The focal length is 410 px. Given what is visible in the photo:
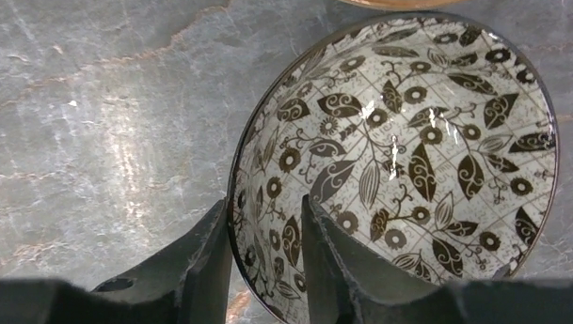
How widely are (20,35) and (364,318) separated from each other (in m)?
0.185

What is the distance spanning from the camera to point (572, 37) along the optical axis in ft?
0.595

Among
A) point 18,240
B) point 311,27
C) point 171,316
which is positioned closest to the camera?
point 171,316

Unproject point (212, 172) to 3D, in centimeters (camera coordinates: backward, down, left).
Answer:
(-19.2, 0.5, 3.5)

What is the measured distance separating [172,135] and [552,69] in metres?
0.174

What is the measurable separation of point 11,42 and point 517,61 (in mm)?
199

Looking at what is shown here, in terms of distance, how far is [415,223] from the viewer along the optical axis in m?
0.175

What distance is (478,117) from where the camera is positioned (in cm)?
15.5

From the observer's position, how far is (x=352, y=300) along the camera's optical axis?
0.068 m

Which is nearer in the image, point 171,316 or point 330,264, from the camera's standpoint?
point 171,316

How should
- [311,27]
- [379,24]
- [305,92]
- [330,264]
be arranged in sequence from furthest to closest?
[311,27] → [305,92] → [379,24] → [330,264]

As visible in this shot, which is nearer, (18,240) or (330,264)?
(330,264)

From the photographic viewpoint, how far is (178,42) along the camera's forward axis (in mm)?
174

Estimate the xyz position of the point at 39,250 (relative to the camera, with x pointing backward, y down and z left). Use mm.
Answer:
(-200, 45, 124)

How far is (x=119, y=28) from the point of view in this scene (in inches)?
6.74

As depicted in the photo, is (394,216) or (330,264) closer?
(330,264)

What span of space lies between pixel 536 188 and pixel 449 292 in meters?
0.132

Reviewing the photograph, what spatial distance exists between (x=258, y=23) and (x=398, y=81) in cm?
6.4

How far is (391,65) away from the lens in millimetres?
153

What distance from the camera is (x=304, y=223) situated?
140mm

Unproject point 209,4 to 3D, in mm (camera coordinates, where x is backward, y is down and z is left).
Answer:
(-170, -67, 33)

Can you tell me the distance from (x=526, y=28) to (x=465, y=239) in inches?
3.78

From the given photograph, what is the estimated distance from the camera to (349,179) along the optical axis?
0.575ft
